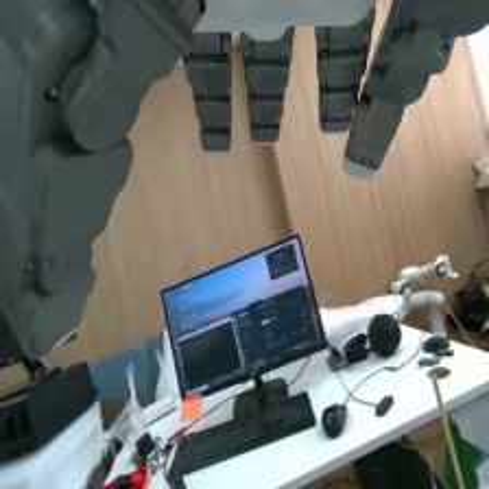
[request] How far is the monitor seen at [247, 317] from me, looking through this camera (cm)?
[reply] It's roughly 108.3 cm from the lens.
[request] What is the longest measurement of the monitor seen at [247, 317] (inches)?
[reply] Roughly 20.9 in.
